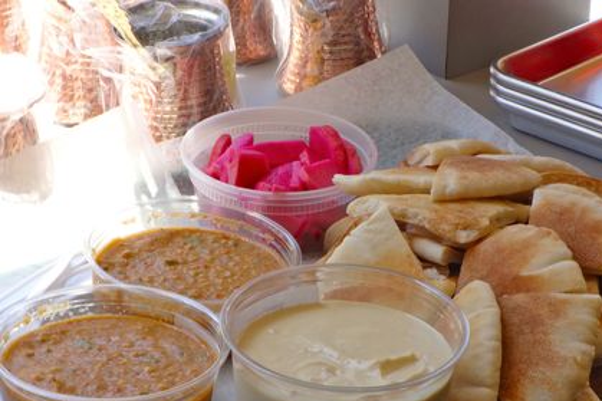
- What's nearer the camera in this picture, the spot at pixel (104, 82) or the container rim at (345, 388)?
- Looking at the spot at pixel (104, 82) and the container rim at (345, 388), the camera sits closer to the container rim at (345, 388).
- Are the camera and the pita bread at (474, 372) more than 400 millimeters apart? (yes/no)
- yes
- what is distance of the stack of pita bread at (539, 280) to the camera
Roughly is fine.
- The stack of pita bread at (539, 280) appears at a camera distance of 942 millimeters.
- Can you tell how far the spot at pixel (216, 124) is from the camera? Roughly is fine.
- Along the camera's viewing axis, the spot at pixel (216, 124) is 1134 millimeters out.
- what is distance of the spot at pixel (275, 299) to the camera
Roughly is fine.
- Relative to the camera, the spot at pixel (275, 299) sits at a depth of 896 millimeters.
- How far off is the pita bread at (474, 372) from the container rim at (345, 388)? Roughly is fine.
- Taking depth into account, the container rim at (345, 388) and the pita bread at (474, 372) are 98 millimeters apart.
